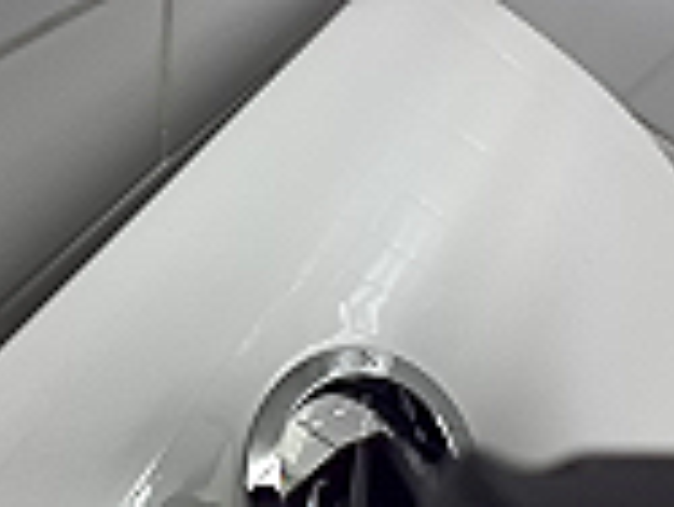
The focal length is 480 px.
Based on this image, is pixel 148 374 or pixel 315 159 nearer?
pixel 148 374

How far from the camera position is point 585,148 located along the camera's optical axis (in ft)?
0.720

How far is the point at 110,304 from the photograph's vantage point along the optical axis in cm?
12.5

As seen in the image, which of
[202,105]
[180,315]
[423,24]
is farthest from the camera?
[423,24]

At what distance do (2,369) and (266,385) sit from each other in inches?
2.55

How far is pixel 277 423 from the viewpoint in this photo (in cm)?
11.9

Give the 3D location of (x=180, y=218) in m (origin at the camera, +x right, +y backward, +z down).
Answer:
(-0.047, -0.144, -0.011)

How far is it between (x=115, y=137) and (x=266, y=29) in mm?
92

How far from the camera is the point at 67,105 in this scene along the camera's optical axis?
0.120m

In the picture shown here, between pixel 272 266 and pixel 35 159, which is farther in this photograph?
pixel 272 266

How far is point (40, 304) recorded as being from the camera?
0.525 feet

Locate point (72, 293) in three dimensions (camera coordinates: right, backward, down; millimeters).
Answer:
(-70, -124, 11)

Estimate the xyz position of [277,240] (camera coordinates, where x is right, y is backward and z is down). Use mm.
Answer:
(-19, -151, -4)

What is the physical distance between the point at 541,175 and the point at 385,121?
6.8cm

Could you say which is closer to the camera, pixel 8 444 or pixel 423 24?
pixel 8 444

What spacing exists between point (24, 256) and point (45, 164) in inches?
1.28

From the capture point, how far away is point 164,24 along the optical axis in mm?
138

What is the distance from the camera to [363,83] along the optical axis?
0.198 metres

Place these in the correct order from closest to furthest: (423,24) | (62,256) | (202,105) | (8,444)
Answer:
(8,444)
(62,256)
(202,105)
(423,24)

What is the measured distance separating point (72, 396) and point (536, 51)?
250mm

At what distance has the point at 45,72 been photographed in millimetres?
106

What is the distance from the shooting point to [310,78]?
7.49 inches
